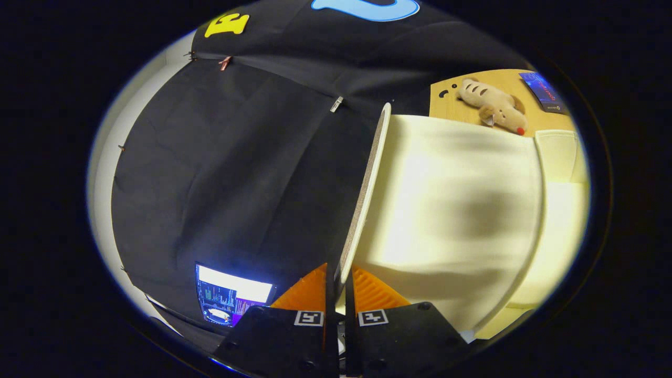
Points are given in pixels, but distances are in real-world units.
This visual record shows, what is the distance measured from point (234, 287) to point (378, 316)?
27.24 inches

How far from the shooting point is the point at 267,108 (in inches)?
24.70

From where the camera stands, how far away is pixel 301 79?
0.644 metres

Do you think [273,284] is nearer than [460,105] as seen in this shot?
No

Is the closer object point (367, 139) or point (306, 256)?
point (306, 256)

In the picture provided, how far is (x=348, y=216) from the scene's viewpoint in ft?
2.558

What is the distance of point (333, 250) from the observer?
76.0 centimetres

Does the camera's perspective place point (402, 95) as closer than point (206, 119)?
No

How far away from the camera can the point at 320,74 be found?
62.4 centimetres

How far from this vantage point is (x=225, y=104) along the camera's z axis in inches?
21.51

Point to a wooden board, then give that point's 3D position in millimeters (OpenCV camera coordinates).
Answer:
[446,100], at (371, -383, 426)

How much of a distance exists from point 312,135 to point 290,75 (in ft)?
1.337

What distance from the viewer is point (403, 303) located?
78 mm

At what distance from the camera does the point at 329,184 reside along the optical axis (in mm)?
746

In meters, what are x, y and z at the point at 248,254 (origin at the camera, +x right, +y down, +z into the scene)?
(-0.389, 0.282, 0.614)

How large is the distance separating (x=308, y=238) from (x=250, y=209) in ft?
0.919

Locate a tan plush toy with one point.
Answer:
(493, 107)

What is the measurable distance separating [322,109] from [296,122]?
14.8 centimetres

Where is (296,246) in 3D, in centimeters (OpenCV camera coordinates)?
(-18.7, 24.9, 69.5)
